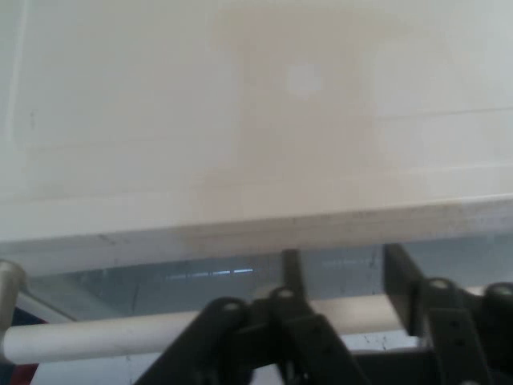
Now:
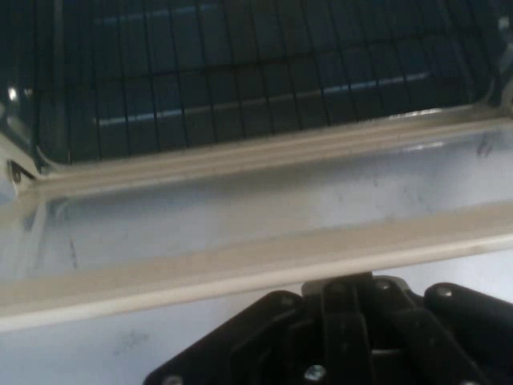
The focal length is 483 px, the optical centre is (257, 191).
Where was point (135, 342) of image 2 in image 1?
out of view
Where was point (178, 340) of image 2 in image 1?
out of view
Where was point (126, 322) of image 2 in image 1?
out of view
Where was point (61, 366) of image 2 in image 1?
out of view
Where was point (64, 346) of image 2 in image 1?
out of view
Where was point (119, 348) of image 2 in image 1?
out of view
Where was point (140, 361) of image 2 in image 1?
out of view
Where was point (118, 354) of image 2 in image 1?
out of view
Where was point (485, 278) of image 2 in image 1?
out of view
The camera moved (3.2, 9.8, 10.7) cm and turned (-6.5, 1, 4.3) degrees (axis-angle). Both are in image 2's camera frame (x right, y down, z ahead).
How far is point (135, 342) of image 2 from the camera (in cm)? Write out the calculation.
Same point in image 1: out of view, so can't triangulate
Depth by eye ≈ 37.7 cm
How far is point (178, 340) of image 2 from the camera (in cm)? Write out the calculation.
Same point in image 1: out of view, so can't triangulate
Depth by eye ≈ 37.7 cm
